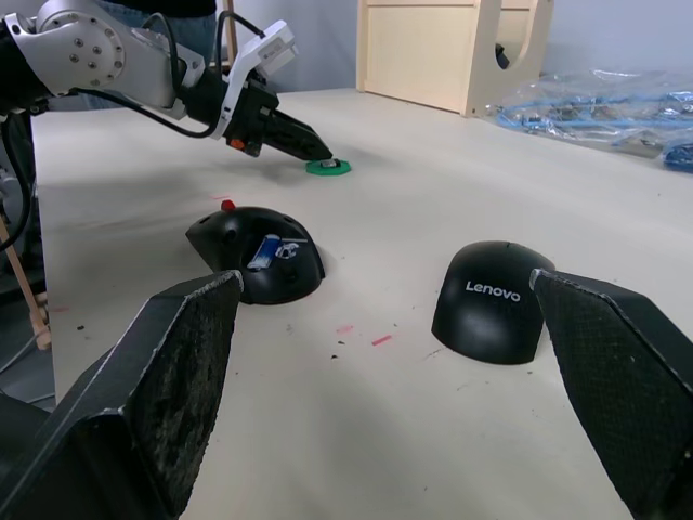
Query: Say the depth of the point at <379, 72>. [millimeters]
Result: The depth is 851 mm.
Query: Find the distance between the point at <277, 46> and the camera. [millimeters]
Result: Somewhere near 360 mm.
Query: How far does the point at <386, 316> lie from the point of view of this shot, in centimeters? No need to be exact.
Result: It's 23 cm away.
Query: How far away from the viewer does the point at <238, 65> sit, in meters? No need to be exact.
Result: Approximately 0.36 m.
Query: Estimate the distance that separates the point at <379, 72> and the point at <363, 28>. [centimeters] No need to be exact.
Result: approx 9 cm
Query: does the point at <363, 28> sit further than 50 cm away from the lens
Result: Yes
